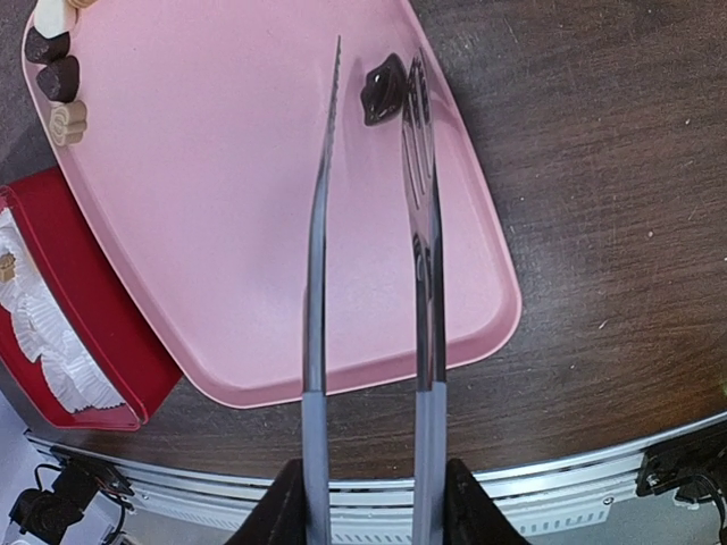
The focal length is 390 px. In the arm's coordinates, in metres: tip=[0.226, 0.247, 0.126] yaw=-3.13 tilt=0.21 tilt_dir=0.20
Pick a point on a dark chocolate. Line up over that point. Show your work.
Dark chocolate: pixel (384, 91)
Spot straight below the gripper: (419, 280)
Gap right in the image ~ -0.015 m
Gap up in the image ~ 0.090 m
Image right, in the arm's axes = (cos(yaw), sin(yaw)) = (cos(-3.13), sin(-3.13)) = (-1.000, -0.012)
Image up, in the arm's axes = (-sin(yaw), cos(yaw)) = (0.012, -1.000)
Move = gap right * image right + gap up * image up = -0.015 * (-1.000, -0.012) + 0.090 * (0.012, -1.000) = (0.016, -0.090) m
Target = tip + move = (0.226, 0.247) + (0.016, -0.090) = (0.242, 0.157) m
Distance to move = sqrt(0.016**2 + (-0.090)**2) = 0.091 m
Already lined up (within 0.02 m)? 0.091 >= 0.02, so no
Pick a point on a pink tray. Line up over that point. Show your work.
Pink tray: pixel (190, 173)
Spot straight below the gripper: (419, 280)
Gap right in the image ~ -0.120 m
Gap up in the image ~ 0.056 m
Image right, in the arm's axes = (cos(yaw), sin(yaw)) = (cos(-3.13), sin(-3.13)) = (-1.000, -0.012)
Image up, in the arm's axes = (-sin(yaw), cos(yaw)) = (0.012, -1.000)
Move = gap right * image right + gap up * image up = -0.120 * (-1.000, -0.012) + 0.056 * (0.012, -1.000) = (0.121, -0.055) m
Target = tip + move = (0.226, 0.247) + (0.121, -0.055) = (0.347, 0.192) m
Distance to move = sqrt(0.121**2 + (-0.055)**2) = 0.133 m
Already lined up (within 0.02 m)? 0.133 >= 0.02, so no
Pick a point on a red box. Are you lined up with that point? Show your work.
Red box: pixel (94, 301)
Spot straight below the gripper: (419, 280)
Gap right in the image ~ -0.192 m
Gap up in the image ~ -0.011 m
Image right, in the arm's axes = (cos(yaw), sin(yaw)) = (cos(-3.13), sin(-3.13)) = (-1.000, -0.012)
Image up, in the arm's axes = (-sin(yaw), cos(yaw)) = (0.012, -1.000)
Move = gap right * image right + gap up * image up = -0.192 * (-1.000, -0.012) + (-0.011) * (0.012, -1.000) = (0.192, 0.013) m
Target = tip + move = (0.226, 0.247) + (0.192, 0.013) = (0.418, 0.260) m
Distance to move = sqrt(0.192**2 + 0.013**2) = 0.192 m
Lined up (within 0.02 m)? 0.192 >= 0.02, so no
